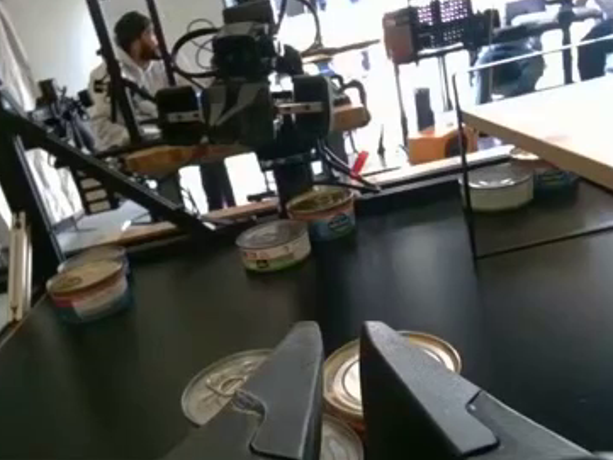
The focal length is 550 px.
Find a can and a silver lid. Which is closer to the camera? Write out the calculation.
Can: pixel (275, 245), depth ≈ 64.0 cm
Silver lid: pixel (216, 384), depth ≈ 39.4 cm
Compare the depths: 39.4 < 64.0
Closer to the camera: silver lid
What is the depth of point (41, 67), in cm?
280.8
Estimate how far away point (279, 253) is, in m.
0.635
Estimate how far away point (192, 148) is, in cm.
60.3
